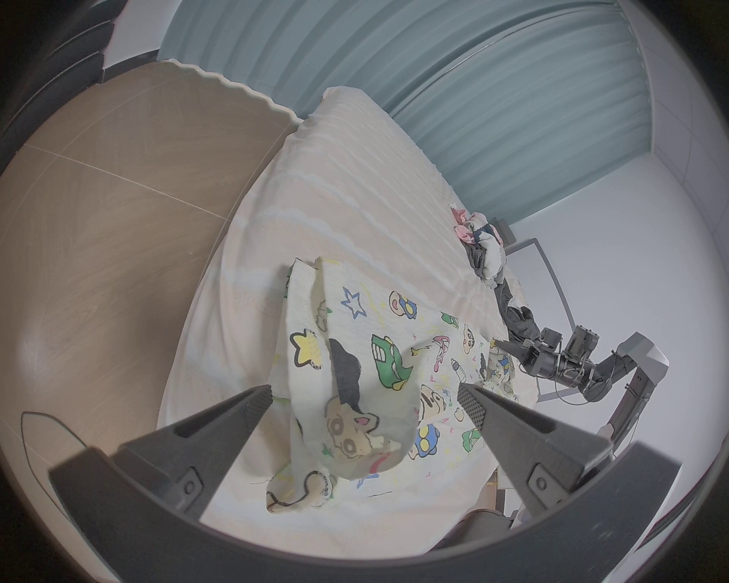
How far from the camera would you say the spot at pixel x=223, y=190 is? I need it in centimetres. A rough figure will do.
Around 55 cm.
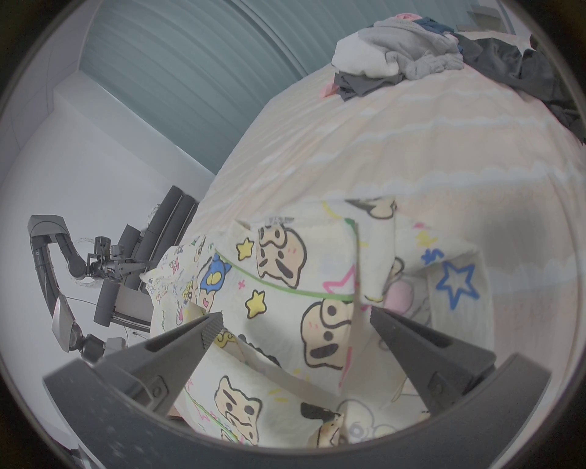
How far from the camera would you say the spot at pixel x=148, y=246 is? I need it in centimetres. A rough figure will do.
Around 126 cm.
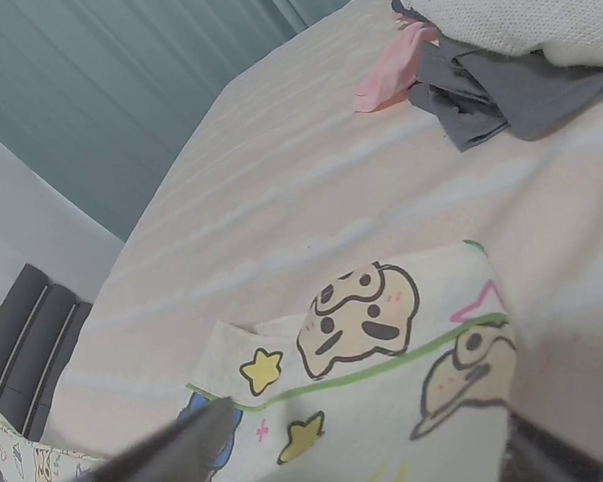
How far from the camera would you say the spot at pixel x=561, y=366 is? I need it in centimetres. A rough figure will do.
Around 7 cm.
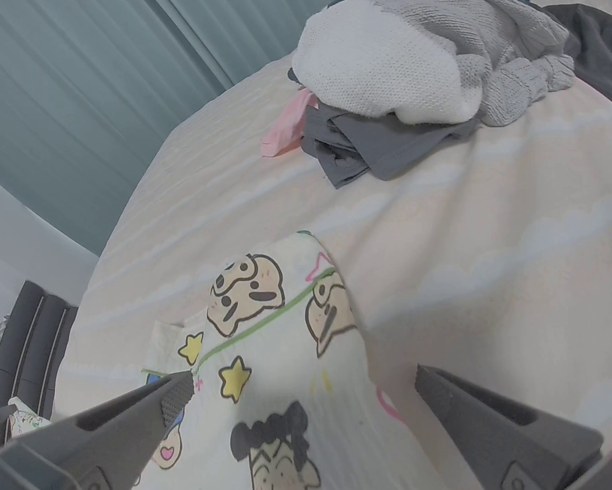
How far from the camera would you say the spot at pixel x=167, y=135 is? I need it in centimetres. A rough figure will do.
Around 112 cm.
